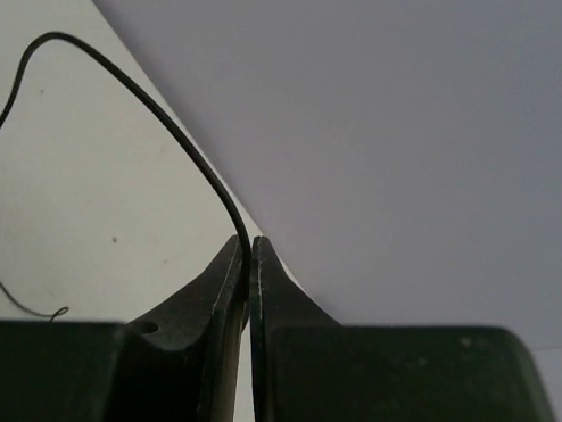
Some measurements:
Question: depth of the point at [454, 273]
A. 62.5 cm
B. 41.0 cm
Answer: A. 62.5 cm

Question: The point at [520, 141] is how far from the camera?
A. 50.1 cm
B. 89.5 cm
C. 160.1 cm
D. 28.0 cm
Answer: A. 50.1 cm

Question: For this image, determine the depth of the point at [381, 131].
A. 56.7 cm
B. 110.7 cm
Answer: A. 56.7 cm

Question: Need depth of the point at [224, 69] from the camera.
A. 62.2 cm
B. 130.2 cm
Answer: A. 62.2 cm

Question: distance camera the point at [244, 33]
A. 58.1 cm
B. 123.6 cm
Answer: A. 58.1 cm

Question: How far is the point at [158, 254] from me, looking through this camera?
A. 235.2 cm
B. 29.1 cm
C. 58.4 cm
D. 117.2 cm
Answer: C. 58.4 cm

